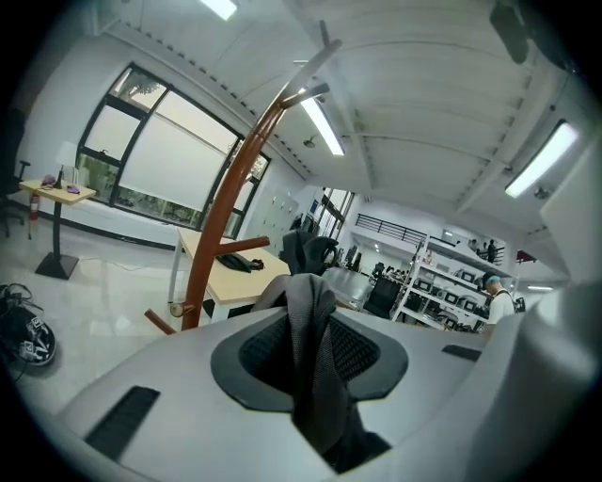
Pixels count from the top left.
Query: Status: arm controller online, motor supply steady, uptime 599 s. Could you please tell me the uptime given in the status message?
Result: 599 s
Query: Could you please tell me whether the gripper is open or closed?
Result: I can't tell for certain from this view whether the gripper is open or closed.
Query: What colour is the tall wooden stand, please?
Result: Reddish brown
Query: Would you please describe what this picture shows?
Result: It is a fisheye view of a bright indoor workspace with a wooden coat stand, tables, large windows, shelves of equipment and a dark cloth in the foreground.
Query: I wonder if the spot @ 309,329 is further away from the camera than point 276,165. Yes or no?
Result: No.
